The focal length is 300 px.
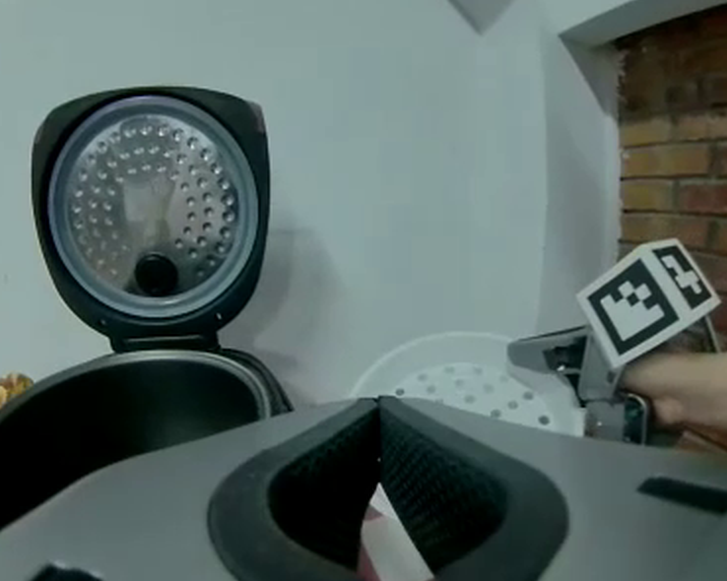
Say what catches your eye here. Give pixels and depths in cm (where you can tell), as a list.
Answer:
- pot [115,424]
- tray [467,379]
- lid [150,219]: 27.3 cm

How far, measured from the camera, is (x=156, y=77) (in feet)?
1.052

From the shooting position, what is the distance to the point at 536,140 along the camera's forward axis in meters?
0.390

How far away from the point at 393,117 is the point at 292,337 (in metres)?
0.407

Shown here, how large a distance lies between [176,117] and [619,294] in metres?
0.418

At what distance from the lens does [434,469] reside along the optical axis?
0.079 meters

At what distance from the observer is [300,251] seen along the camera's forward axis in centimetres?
45.6

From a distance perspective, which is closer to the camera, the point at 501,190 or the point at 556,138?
the point at 556,138

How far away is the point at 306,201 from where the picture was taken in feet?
1.446

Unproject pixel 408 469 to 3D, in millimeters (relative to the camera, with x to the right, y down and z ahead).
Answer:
(14, 59, 91)

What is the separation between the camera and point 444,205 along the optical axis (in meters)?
0.515

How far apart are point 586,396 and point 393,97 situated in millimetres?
496

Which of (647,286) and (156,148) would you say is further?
(156,148)

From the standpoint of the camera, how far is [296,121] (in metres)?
0.404

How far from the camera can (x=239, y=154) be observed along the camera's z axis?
270 millimetres

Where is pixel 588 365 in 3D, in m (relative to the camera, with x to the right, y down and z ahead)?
(0.172, 0.062, 0.194)

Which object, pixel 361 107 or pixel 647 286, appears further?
pixel 361 107

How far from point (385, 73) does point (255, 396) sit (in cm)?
51.0
